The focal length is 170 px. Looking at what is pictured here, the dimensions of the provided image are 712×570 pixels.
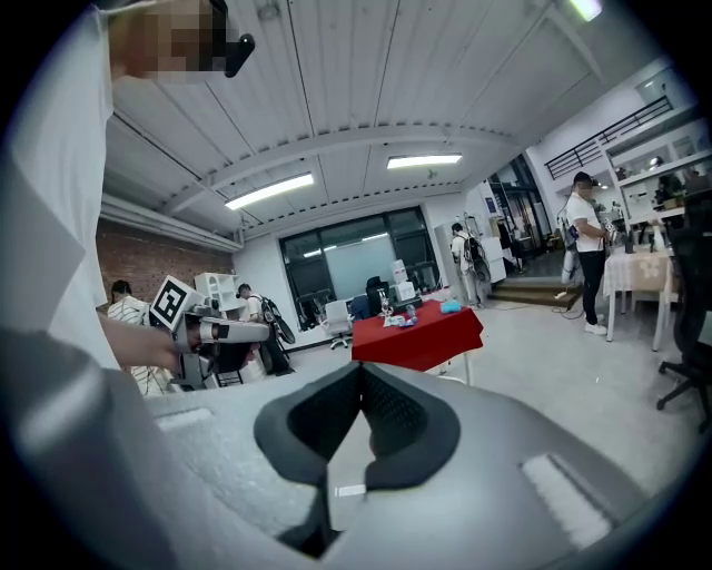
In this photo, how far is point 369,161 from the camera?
93.98 inches

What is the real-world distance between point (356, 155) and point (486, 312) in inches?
134.12

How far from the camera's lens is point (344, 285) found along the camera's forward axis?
12.876 feet

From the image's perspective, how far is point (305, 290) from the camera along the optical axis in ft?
12.767

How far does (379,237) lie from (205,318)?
4053mm

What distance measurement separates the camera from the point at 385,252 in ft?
13.154

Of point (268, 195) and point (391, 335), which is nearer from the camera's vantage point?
point (391, 335)

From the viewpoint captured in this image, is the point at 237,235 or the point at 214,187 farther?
the point at 237,235

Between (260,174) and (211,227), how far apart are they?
181.1 centimetres

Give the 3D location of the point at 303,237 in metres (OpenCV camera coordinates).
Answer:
(-1.341, -1.061, 3.933)

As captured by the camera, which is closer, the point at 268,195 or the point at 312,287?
the point at 268,195

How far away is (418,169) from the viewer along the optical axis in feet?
9.420

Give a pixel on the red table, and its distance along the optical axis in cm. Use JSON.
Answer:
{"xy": [417, 334], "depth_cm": 98.0}

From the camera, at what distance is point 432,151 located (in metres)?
2.318

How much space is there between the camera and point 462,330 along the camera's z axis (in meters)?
0.975

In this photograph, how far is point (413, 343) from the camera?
0.973 m

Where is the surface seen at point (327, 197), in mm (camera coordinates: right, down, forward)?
(-630, -1729, 3247)

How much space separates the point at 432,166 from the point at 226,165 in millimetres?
3467
